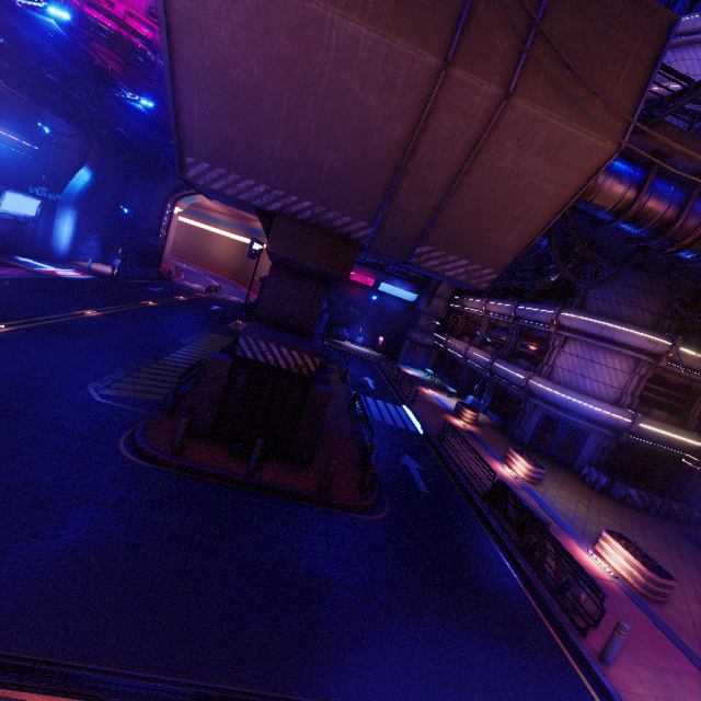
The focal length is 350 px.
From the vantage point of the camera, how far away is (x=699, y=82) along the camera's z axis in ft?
25.9

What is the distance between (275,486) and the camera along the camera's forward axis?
10086mm

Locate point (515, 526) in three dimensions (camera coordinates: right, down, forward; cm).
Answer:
(589, 628, 1252)

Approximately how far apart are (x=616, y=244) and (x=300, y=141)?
17.9m

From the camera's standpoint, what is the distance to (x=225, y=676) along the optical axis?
17.8 feet

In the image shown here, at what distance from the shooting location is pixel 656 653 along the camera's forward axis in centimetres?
883

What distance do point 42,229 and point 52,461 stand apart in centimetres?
3076

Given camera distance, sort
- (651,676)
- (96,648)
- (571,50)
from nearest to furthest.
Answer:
(96,648) → (571,50) → (651,676)

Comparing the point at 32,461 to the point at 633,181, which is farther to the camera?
the point at 633,181

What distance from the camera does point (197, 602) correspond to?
6359mm

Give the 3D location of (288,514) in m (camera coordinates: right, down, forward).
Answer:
(-1.67, 4.42, 9.45)

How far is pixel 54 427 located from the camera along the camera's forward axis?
9602 millimetres

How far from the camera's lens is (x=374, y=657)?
6.49m

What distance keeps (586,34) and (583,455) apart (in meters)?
21.5

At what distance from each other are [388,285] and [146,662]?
124 feet

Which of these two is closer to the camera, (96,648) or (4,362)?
(96,648)

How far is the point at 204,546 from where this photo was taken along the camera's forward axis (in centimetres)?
757

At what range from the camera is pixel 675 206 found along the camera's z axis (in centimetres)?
1021

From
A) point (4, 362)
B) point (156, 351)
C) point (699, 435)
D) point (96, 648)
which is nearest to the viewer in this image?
point (96, 648)

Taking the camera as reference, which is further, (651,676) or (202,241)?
(202,241)

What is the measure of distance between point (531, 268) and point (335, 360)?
15.3 meters

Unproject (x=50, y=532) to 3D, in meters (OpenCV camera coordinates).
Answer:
(-5.72, 3.48, 6.69)

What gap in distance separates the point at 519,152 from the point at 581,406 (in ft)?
57.3
